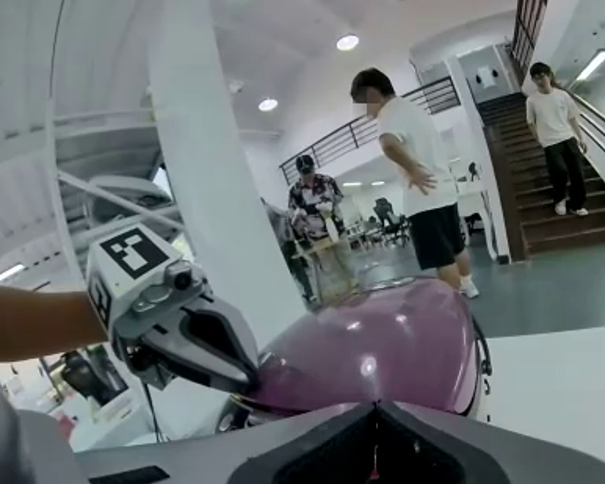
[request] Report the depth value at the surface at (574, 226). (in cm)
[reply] 135.9 cm.
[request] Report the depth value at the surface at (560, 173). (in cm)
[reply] 154.4 cm.
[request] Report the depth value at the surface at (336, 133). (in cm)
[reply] 690.9 cm.
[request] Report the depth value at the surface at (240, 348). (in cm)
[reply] 20.7 cm.
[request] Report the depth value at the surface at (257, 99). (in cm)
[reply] 668.9 cm.
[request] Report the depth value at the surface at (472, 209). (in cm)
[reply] 202.5 cm.
